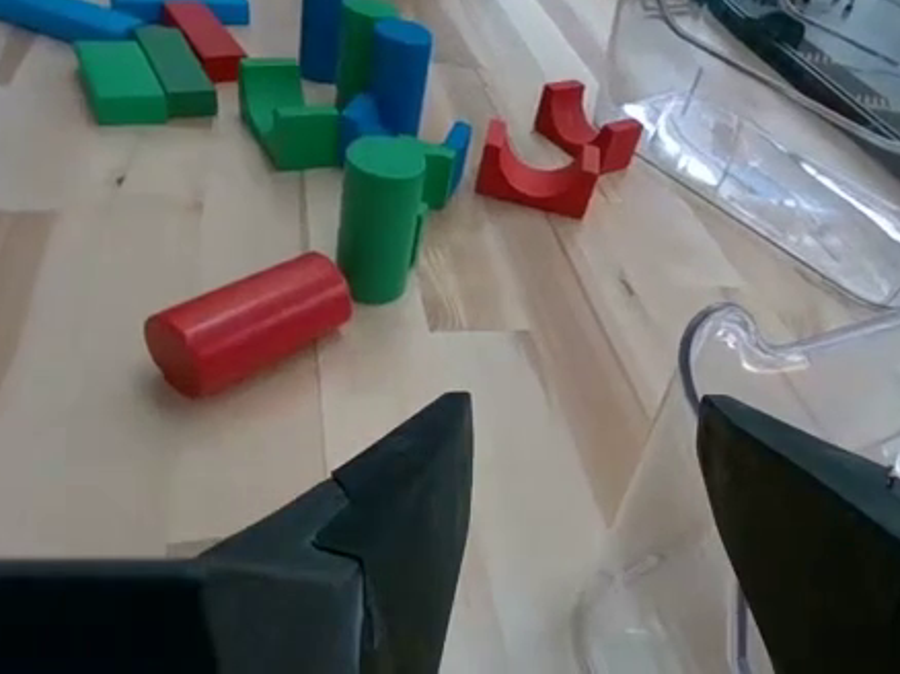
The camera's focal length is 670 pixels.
Compared with the jaws, the red cylinder at (253, 321) is off to the left.
For the TCP to aim directly at the blue block at (21, 3), the required in-plane correction is 28.9cm to the left and 8.4cm up.
The approach depth from the fingertips to the blue block at (21, 3) is about 28.7cm.
Horizontally, the red bar at (185, 15) is offset from the gripper to the left.
The red arch block at (555, 190) sits 25.9cm from the gripper's fingertips.
Along the camera's viewing axis, the red bar at (185, 15) is 38.5cm out.
